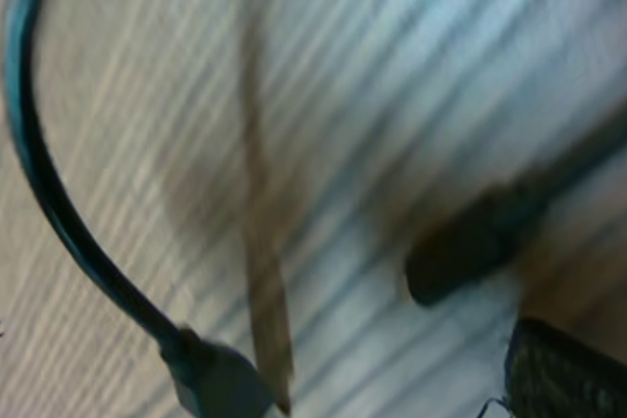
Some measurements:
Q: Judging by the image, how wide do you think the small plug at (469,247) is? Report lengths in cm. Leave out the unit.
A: 1.2
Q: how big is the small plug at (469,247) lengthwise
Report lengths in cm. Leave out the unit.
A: 3.2
